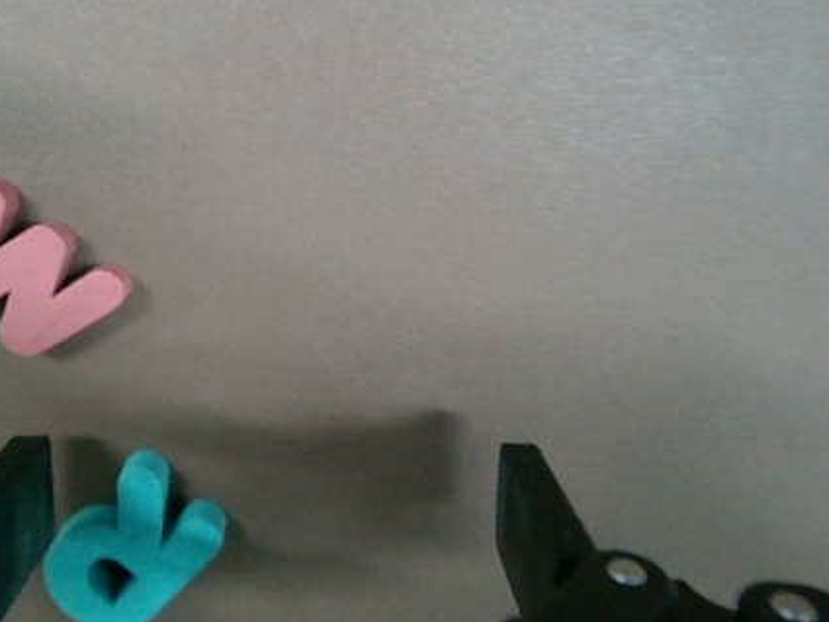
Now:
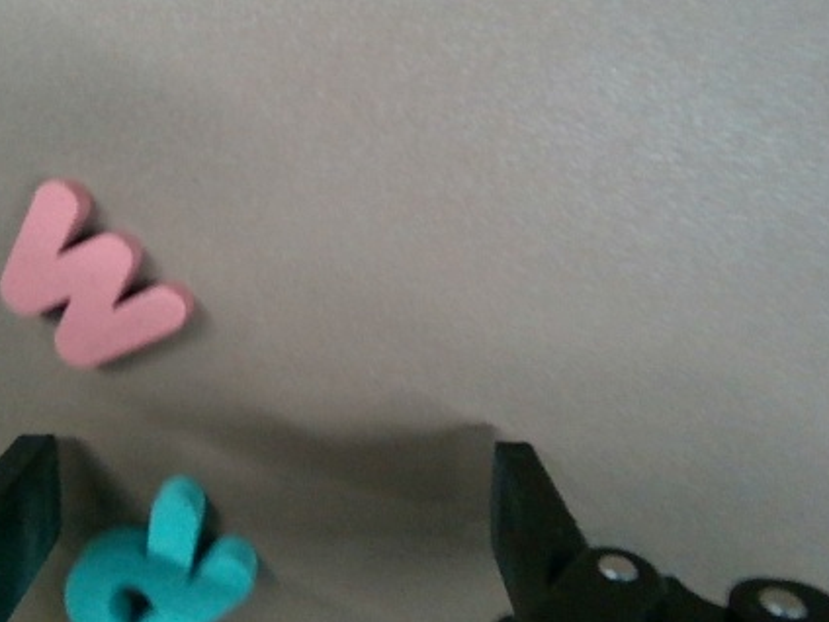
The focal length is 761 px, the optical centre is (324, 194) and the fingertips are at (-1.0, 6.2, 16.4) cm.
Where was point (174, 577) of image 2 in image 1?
[149, 545]
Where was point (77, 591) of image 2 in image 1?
[56, 570]
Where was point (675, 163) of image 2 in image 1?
[574, 91]
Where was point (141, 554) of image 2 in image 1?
[114, 527]
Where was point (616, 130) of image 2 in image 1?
[514, 65]
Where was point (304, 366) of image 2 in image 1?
[246, 329]
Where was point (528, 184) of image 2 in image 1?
[438, 128]
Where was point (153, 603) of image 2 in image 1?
[131, 572]
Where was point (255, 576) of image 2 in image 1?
[225, 534]
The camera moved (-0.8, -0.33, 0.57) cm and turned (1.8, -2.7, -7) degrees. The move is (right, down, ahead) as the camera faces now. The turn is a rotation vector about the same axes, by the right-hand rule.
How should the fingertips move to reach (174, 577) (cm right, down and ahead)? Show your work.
Same point in image 1: (149, 545)
Lens distortion: small
Without the rotation = (149, 545) rotated by (-1.8, 2.7, 7) degrees = (141, 548)
Parallax in x = 141 - 174 = -33 px
Pixels from centre = 141 - 324 = -183 px
Depth = (focal length · move right - pixels from centre · move ahead) / parallax = (761 · (-0.8) - (-183) · 0.57) / (-33) = (-608.8 - (-104.31)) / (-33) = -504.49 / (-33) = 15.3 cm
Right of the camera = (x - centre x) · depth / focal length = (174 - 324) · 15.3 / 761 = -3.0 cm
Down from the camera = (y - centre y) · depth / focal length = (577 - 194) · 15.3 / 761 = 7.7 cm
From the fingertips = (right, down, depth) - fingertips = (-3.0, 7.7, 15.3) - (-1.0, 6.2, 16.4) = (-2.0, 1.5, -1.1) cm
Would the fingertips close on that exact spot? maybe
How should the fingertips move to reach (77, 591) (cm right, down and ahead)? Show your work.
Same point in image 1: (56, 570)
Lens distortion: small
Without the rotation = (56, 570) rotated by (-1.8, 2.7, 7) degrees = (47, 560)
Parallax in y = 560 - 591 = -31 px
Pixels from centre = 560 - 194 = 366 px
Depth = (focal length · move down - pixels from centre · move ahead) / parallax = (761 · (-0.33) - 366 · 0.57) / (-31) = (-251.13 - 208.62) / (-31) = -459.75 / (-31) = 14.8 cm
Right of the camera = (x - centre x) · depth / focal length = (77 - 324) · 14.8 / 761 = -4.8 cm
Down from the camera = (y - centre y) · depth / focal length = (591 - 194) · 14.8 / 761 = 7.7 cm
From the fingertips = (right, down, depth) - fingertips = (-4.8, 7.7, 14.8) - (-1.0, 6.2, 16.4) = (-3.8, 1.5, -1.6) cm
Would the fingertips close on that exact spot? maybe
